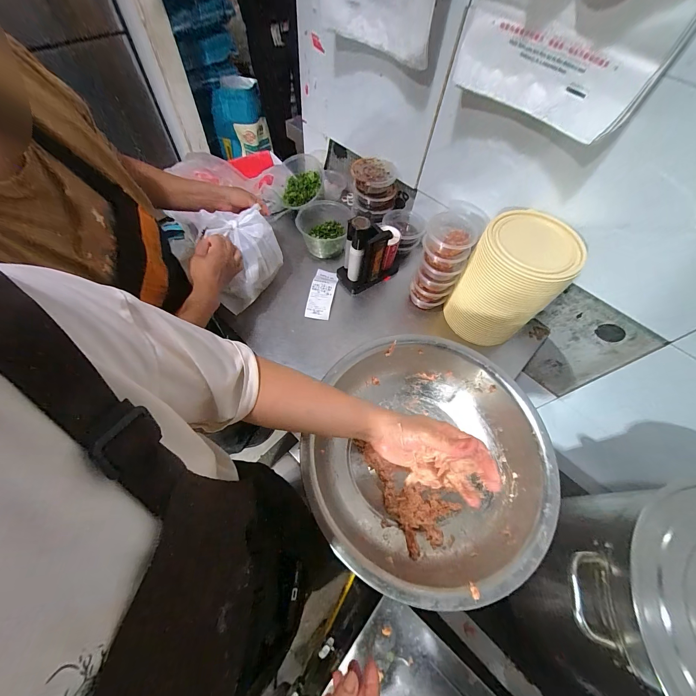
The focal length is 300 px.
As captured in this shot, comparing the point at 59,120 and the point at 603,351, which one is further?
the point at 603,351

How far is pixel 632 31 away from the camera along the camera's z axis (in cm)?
35.8

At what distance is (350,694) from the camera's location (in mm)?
294

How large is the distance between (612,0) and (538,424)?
543 millimetres

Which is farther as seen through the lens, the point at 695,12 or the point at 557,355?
the point at 557,355

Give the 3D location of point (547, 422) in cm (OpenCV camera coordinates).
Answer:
(58.3, 21.8, 87.2)

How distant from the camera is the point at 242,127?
1.43 m

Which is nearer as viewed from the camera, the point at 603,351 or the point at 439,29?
the point at 439,29

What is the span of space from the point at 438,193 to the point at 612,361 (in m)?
0.53

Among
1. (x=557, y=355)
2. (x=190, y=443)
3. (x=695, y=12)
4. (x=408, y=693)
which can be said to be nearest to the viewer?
(x=190, y=443)

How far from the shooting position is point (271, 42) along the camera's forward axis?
51.93 inches

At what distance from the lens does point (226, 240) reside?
0.55m

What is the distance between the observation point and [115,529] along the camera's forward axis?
0.18 metres

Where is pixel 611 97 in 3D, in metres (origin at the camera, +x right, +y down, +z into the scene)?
(0.348, -0.330, 0.393)

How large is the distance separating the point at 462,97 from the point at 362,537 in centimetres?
73.4

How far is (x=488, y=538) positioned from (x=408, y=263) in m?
0.60

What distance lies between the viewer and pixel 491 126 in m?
0.51

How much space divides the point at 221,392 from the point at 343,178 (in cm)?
77.1

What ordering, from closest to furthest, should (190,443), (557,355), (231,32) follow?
1. (190,443)
2. (557,355)
3. (231,32)

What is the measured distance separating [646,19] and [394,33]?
39.0cm

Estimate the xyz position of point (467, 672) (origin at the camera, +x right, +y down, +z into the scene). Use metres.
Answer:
(0.193, 0.524, 0.481)

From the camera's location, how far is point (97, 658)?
162mm

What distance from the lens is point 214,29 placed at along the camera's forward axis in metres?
1.53
